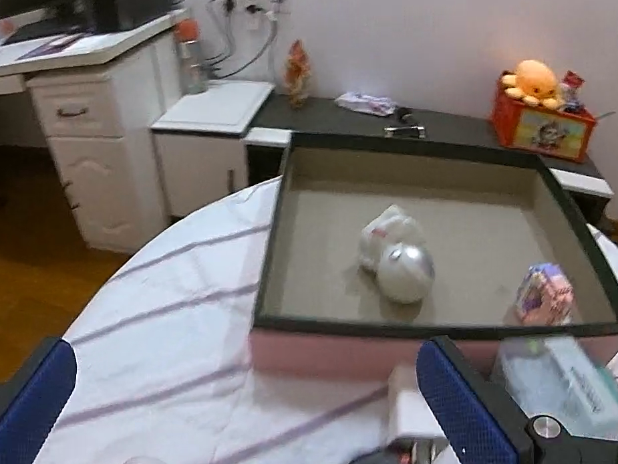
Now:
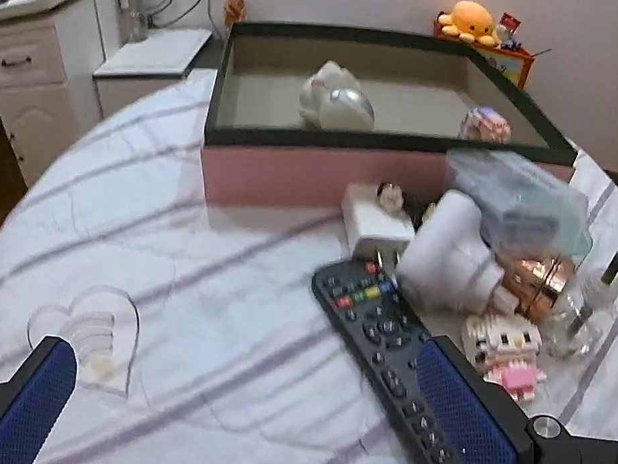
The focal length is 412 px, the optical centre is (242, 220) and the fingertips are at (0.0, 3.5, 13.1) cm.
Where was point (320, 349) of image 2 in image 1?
out of view
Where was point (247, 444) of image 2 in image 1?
out of view
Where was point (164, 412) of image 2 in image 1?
out of view
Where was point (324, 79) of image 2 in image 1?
[385, 228]
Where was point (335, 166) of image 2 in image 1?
[385, 351]
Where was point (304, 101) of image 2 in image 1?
[364, 248]
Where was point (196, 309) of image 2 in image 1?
out of view
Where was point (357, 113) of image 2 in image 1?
[416, 278]
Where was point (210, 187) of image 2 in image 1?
[256, 358]
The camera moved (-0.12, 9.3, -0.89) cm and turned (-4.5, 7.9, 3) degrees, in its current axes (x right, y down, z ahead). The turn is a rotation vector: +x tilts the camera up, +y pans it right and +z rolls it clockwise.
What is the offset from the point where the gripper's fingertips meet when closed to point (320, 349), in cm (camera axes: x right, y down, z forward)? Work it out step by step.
Same point in image 1: out of view, so can't triangulate
Depth by eye ≈ 19.9 cm
Right of the camera ≈ 3.9 cm
Down from the camera ≈ 6.5 cm
Offset = (right, down, depth) - fingertips = (3.9, 6.5, 19.9) - (0.0, 3.5, 13.1) = (3.9, 3.0, 6.8) cm
Would the fingertips close on that exact spot? no
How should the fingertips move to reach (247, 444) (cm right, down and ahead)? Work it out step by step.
Same point in image 1: out of view, so can't triangulate
Depth by eye ≈ 16.3 cm
Right of the camera ≈ 0.2 cm
Down from the camera ≈ 9.9 cm
Offset = (right, down, depth) - fingertips = (0.2, 9.9, 16.3) - (0.0, 3.5, 13.1) = (0.2, 6.4, 3.2) cm
Would the fingertips close on that exact spot? no
